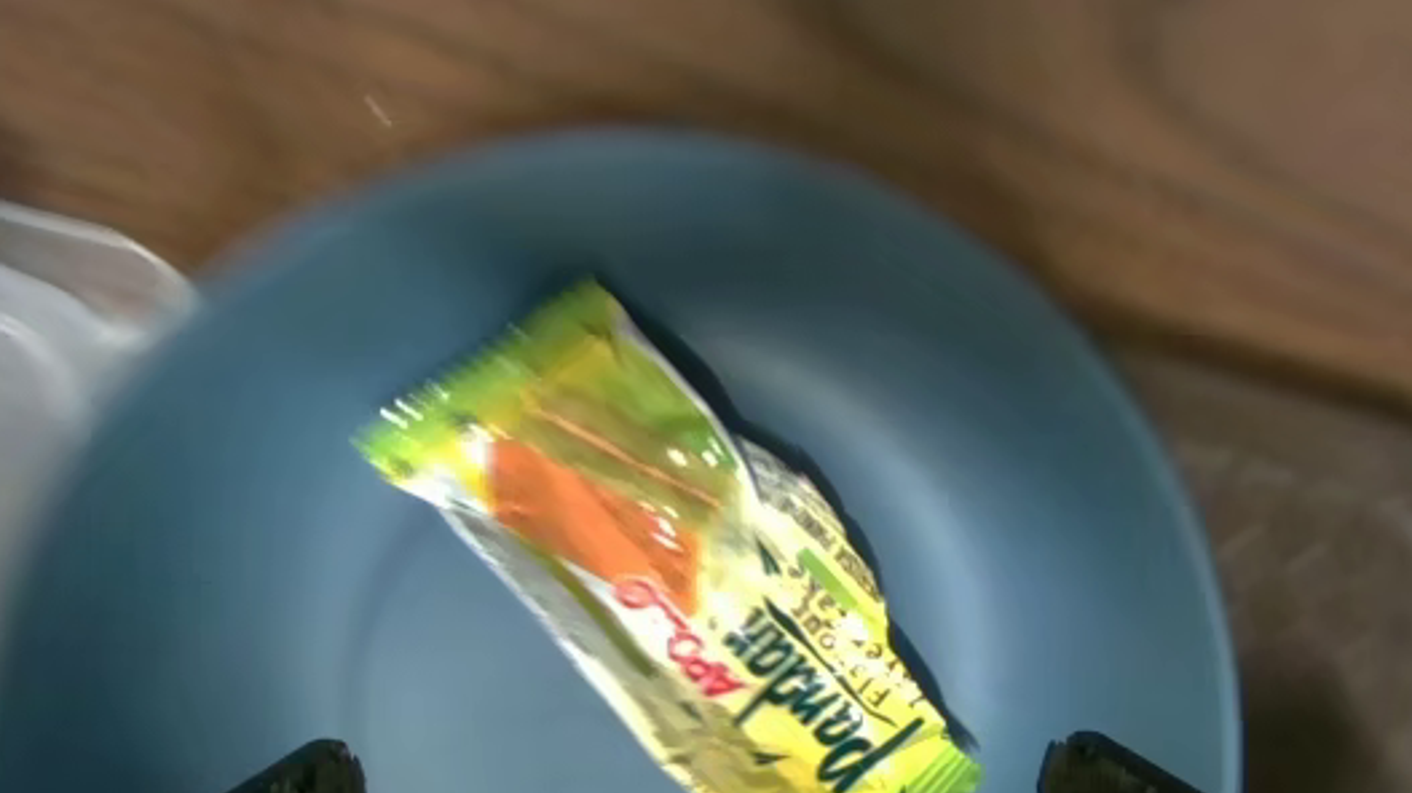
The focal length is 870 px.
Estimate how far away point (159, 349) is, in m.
0.14
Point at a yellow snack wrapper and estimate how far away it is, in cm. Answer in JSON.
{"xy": [657, 537], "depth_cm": 16.9}
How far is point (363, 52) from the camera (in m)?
0.18
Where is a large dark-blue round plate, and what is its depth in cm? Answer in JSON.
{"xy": [258, 609], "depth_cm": 17.0}
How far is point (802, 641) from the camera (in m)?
0.17
